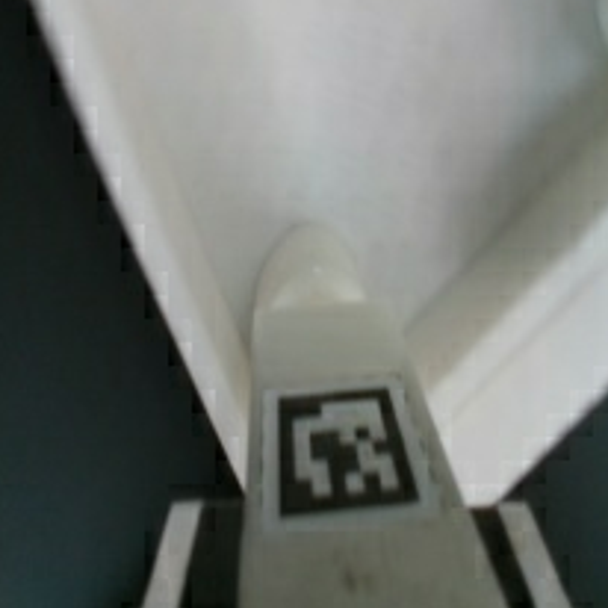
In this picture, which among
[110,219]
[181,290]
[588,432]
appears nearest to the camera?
[181,290]

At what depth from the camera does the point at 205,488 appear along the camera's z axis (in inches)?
5.88

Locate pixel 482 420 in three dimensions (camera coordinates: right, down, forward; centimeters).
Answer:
(4.8, 1.8, 12.4)

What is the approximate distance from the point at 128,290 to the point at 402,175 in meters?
0.08

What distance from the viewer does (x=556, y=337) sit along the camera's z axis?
0.12m

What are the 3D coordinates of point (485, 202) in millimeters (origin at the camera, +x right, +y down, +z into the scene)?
(55, -17, 140)

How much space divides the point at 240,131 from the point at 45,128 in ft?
0.17

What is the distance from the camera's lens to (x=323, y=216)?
0.448 ft

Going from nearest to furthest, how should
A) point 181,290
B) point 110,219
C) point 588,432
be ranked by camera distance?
point 181,290
point 110,219
point 588,432

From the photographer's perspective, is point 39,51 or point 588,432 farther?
point 588,432

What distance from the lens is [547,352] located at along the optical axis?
12.2cm

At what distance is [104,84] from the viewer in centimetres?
10.6

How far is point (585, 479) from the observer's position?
16.2cm

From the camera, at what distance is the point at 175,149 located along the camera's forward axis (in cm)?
12.9

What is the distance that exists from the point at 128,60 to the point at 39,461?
0.07 metres

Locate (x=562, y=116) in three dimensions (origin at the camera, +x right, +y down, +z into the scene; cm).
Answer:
(7.7, -3.1, 13.7)

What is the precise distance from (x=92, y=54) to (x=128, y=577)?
0.09 m

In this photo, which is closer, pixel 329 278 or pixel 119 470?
pixel 329 278

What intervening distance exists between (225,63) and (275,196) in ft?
0.08

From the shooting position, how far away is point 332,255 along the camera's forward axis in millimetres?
132

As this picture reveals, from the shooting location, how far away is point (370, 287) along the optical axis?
0.466 feet

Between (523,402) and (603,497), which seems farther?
(603,497)

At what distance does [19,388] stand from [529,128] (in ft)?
0.51
